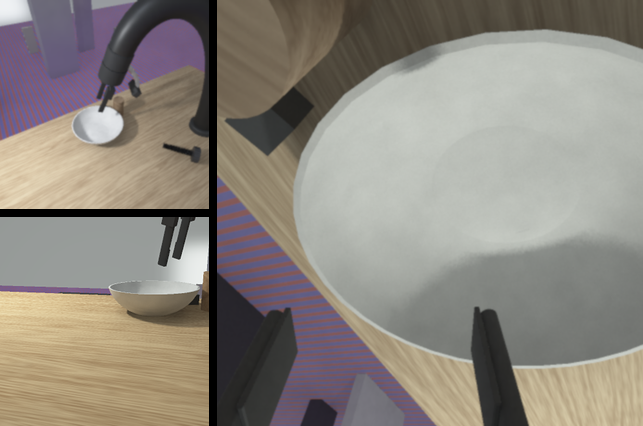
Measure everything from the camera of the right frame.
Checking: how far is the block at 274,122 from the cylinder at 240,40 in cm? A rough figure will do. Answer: 8
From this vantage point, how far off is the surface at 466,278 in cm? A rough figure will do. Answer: 22
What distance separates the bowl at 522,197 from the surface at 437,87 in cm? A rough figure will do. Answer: 8
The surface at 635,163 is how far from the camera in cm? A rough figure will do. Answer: 16
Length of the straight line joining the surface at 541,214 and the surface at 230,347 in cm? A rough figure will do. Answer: 169
